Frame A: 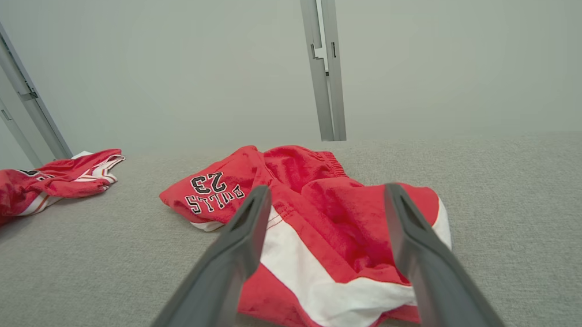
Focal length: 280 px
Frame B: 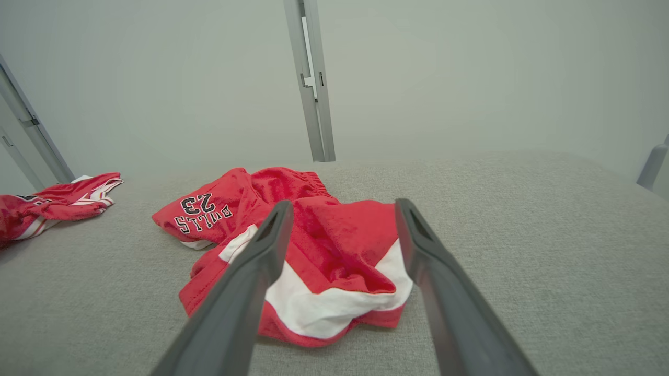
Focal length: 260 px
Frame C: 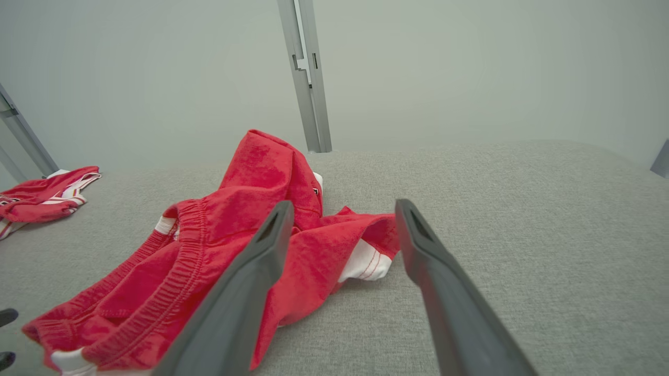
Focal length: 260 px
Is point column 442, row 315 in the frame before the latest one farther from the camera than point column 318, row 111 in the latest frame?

no

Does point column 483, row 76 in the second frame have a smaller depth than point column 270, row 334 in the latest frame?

no

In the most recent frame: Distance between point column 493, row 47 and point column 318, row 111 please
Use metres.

0.438

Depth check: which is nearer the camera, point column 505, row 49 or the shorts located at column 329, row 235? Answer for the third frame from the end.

shorts located at column 329, row 235

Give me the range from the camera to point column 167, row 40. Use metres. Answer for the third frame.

0.655

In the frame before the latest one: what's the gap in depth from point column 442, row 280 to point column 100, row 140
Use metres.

0.816

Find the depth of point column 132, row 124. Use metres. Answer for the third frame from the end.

0.993

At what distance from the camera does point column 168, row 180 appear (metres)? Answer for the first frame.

0.453

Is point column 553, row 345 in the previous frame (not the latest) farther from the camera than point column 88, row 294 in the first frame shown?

no

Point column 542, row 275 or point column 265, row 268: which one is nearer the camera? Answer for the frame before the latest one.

point column 265, row 268

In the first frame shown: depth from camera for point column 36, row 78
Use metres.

1.011

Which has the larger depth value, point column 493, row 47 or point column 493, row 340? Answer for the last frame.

point column 493, row 47

